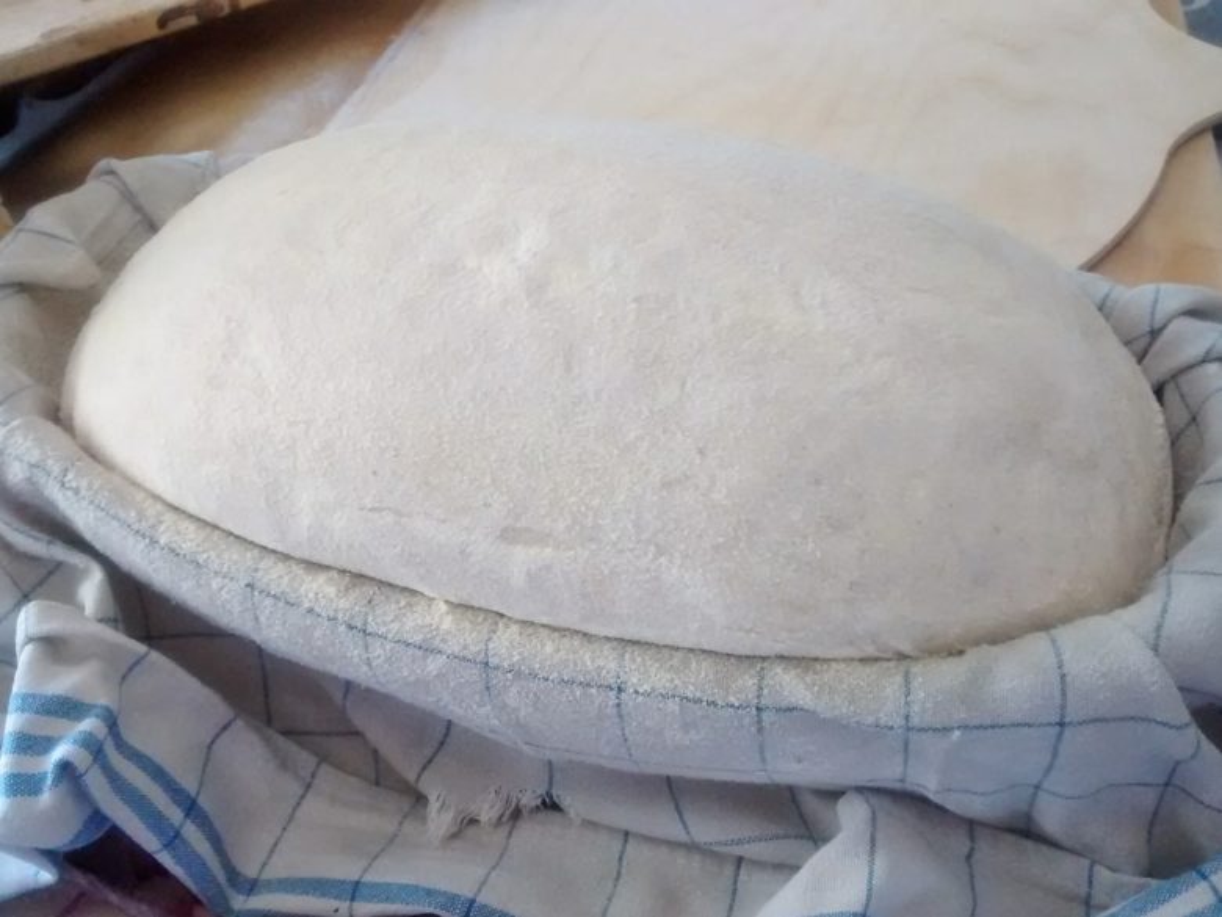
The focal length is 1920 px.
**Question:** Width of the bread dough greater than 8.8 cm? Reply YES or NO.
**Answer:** YES

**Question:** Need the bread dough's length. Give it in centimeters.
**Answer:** 31.0

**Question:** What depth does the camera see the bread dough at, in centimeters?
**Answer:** 53.5

